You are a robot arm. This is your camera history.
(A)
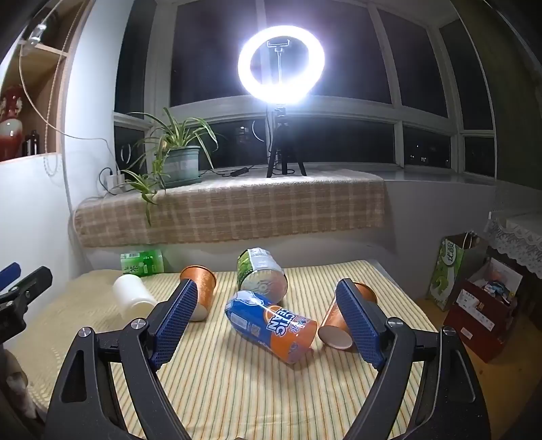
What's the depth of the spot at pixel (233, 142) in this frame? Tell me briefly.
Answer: 116.4 cm or so.
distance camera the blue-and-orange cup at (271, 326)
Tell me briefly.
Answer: Looks like 23.0 cm.
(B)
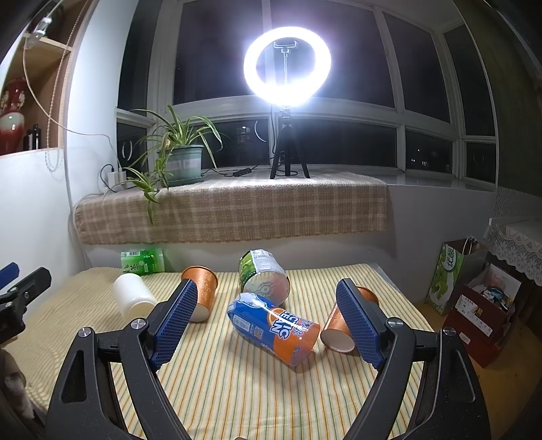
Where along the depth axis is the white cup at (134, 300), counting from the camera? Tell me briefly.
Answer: I'd say 25.4 cm.
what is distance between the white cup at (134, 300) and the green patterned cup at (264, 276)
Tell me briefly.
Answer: Close to 21.0 cm.
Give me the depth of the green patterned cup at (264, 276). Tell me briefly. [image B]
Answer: The camera is 31.8 cm from the green patterned cup at (264, 276).
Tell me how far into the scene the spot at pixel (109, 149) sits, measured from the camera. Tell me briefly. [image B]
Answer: It's about 63.3 cm away.
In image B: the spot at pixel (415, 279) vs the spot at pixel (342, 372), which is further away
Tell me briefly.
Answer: The spot at pixel (415, 279).
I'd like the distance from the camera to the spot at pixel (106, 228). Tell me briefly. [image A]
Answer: Close to 47.2 cm.
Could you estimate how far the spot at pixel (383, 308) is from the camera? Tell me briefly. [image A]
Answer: About 30.0 cm.
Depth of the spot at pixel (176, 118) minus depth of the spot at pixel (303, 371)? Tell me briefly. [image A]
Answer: It's 83.7 cm deeper.
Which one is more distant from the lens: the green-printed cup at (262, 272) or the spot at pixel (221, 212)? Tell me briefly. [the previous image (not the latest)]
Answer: The spot at pixel (221, 212) is farther.
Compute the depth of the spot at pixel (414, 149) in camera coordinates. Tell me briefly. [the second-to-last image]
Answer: 114.9 cm, roughly.
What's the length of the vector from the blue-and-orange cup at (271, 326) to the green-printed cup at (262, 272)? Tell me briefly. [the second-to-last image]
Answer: Somewhere around 10.2 cm.
